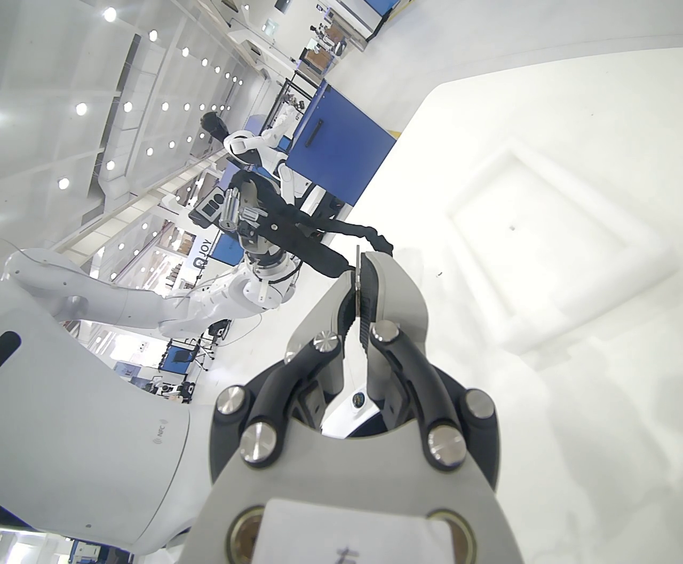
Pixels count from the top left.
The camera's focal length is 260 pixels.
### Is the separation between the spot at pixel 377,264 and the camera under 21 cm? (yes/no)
yes

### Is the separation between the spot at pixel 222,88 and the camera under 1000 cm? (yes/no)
yes

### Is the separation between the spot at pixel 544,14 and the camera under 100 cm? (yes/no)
no

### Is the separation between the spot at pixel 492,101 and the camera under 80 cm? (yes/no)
yes

